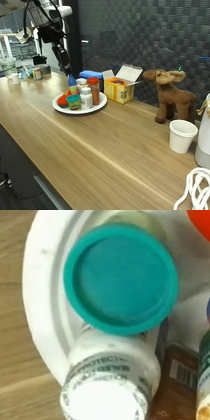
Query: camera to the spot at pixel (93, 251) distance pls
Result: 22.8 cm.
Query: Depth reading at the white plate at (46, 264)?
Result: 27.4 cm.
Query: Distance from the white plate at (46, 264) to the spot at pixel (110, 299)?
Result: 5.2 cm.
